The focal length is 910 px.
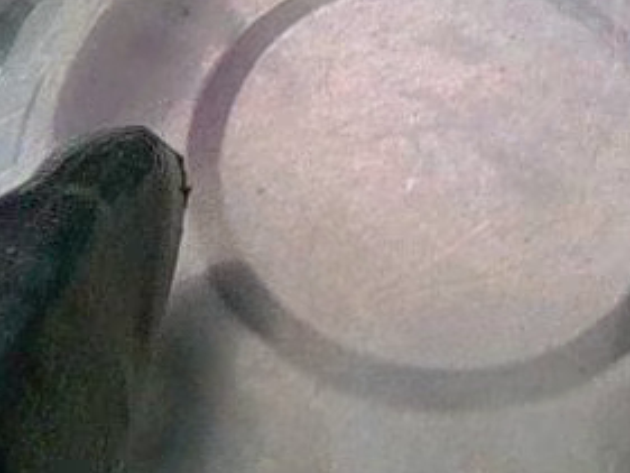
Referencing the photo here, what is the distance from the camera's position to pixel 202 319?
122mm

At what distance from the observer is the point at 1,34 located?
0.442ft

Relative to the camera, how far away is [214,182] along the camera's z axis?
0.129 metres

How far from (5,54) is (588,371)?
0.306 ft

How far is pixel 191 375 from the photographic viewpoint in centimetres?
11.9

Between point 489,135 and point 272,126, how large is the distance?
31 millimetres

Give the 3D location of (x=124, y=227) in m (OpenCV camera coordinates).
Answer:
(-0.017, -0.001, 0.082)

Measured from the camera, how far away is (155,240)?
94mm

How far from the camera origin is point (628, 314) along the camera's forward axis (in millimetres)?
116

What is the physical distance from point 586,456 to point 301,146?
55mm

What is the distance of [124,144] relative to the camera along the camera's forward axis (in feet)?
0.313

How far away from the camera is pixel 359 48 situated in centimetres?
13.5

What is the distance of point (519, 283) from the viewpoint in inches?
4.67

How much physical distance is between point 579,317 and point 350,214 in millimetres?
33

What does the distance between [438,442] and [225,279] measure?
0.035 m

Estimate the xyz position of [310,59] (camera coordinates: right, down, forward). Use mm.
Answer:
(-1, -27, 135)

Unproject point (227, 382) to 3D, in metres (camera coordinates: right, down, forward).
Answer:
(-0.011, 0.018, 0.118)

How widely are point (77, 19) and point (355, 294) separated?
0.201 ft
